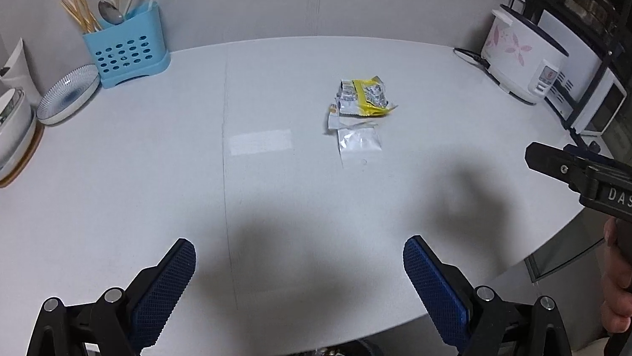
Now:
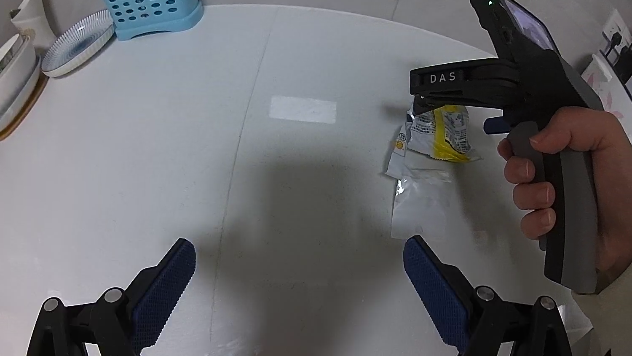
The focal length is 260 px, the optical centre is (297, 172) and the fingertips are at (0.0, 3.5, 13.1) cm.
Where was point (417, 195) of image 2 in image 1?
[355, 139]
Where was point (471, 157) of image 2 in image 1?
[389, 108]
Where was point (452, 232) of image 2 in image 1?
[388, 159]
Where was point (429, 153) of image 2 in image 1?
[357, 113]
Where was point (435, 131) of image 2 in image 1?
[358, 98]
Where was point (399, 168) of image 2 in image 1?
[336, 124]
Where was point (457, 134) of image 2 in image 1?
[376, 97]
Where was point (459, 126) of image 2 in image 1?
[378, 92]
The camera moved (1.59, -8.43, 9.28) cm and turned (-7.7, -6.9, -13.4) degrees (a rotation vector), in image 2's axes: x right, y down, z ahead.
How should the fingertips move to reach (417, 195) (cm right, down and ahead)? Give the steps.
Same point in image 1: (355, 139)
Lens distortion: small
Corrected for the turn = (355, 139) rotated by (7.7, 6.9, 13.4) degrees = (401, 120)
Parallax in y = 120 − 195 = -75 px
Pixels from centre = 120 − 172 = -52 px
Depth = (focal length × move down − pixels from centre × move ahead) / parallax = (260 × (-8.43) − (-52) × 9.28) / (-75) = (-2191.8 − (-482.56)) / (-75) = -1709.24 / (-75) = 22.8 cm
Right of the camera ≈ 11.4 cm
Down from the camera ≈ 2.2 cm
Offset = (right, down, depth) − fingertips = (11.4, 2.2, 22.8) − (0.0, 3.5, 13.1) = (11.4, -1.3, 9.7) cm
Would the fingertips close on that exact spot? no
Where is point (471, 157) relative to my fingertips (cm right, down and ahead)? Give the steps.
Same point in image 1: (389, 108)
Lens distortion: large, but it has little effect on this depth
Corrected for the turn = (389, 108) rotated by (7.7, 6.9, 13.4) degrees = (448, 95)
Parallax in y = 95 − 157 = -62 px
Pixels from centre = 95 − 172 = -77 px
Depth = (focal length × move down − pixels from centre × move ahead) / parallax = (260 × (-8.43) − (-77) × 9.28) / (-62) = (-2191.8 − (-714.56)) / (-62) = -1477.24 / (-62) = 23.8 cm
Right of the camera ≈ 18.9 cm
Down from the camera ≈ -1.6 cm
Offset = (right, down, depth) − fingertips = (18.9, -1.6, 23.8) − (0.0, 3.5, 13.1) = (18.9, -5.1, 10.7) cm
Would the fingertips close on that exact spot? no
